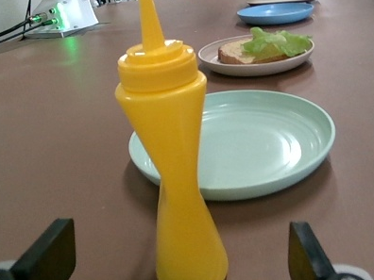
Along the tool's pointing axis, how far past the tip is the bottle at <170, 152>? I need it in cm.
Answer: Around 1.4 cm forward.
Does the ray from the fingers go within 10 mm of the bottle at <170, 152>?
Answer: no
